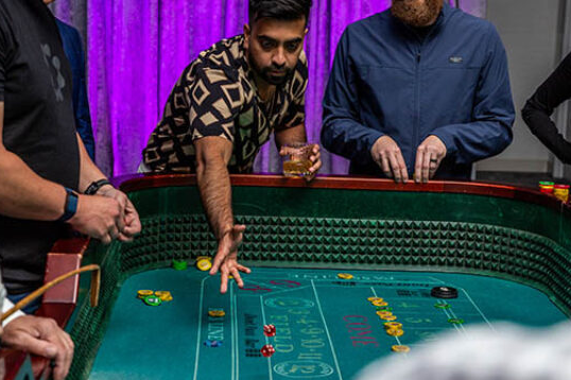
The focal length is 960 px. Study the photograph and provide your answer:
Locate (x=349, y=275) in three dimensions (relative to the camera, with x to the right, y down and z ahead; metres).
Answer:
(0.21, 0.27, 3.09)

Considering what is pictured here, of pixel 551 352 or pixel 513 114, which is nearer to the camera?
pixel 551 352

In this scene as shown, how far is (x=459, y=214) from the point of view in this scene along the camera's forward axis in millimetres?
3283

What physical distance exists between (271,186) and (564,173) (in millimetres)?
5095

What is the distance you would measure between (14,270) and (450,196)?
1539 mm

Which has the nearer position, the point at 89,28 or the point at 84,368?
the point at 84,368

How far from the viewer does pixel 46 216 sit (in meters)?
2.29

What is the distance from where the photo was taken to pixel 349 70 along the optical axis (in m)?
3.78

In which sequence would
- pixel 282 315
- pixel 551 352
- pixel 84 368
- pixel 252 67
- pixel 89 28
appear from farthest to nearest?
pixel 89 28 > pixel 252 67 > pixel 282 315 > pixel 84 368 > pixel 551 352

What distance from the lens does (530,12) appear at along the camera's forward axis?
793 centimetres

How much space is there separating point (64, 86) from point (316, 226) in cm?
110

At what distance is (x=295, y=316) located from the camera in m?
2.62

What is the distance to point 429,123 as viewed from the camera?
12.2ft

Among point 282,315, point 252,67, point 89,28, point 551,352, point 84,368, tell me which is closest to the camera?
point 551,352

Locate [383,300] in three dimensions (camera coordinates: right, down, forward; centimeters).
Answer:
(28, 32, 280)

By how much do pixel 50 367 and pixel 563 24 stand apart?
6.89 meters

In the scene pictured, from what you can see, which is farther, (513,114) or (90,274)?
(513,114)

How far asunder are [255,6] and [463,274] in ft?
3.63

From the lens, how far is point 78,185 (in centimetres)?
255

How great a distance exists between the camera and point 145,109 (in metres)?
5.67

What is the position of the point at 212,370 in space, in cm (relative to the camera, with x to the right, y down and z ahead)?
(-17, 41, 219)

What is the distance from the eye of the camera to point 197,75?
316cm

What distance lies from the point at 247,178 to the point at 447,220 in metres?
0.69
